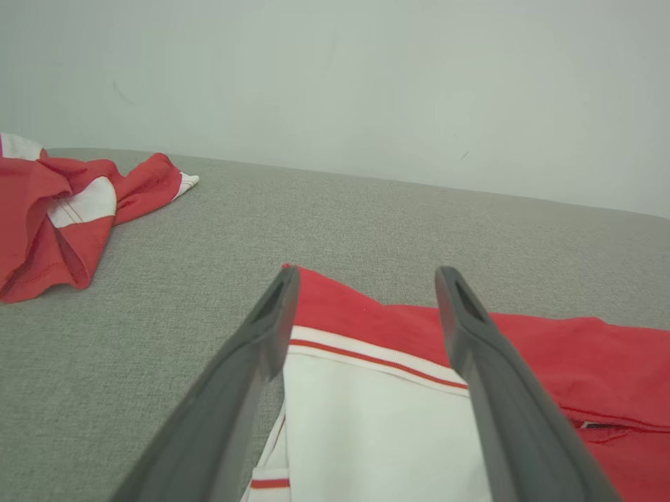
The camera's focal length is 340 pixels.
closest to lens, the spot at pixel x=228, y=62 or the spot at pixel x=133, y=422 = spot at pixel x=133, y=422
farther target (the spot at pixel x=308, y=446, the spot at pixel x=102, y=91) = spot at pixel x=102, y=91
range to the spot at pixel x=17, y=113 (mm) = 531
the spot at pixel x=420, y=177 z distance from camera (mm) = 619
the spot at pixel x=351, y=117 depth value (mm) = 551
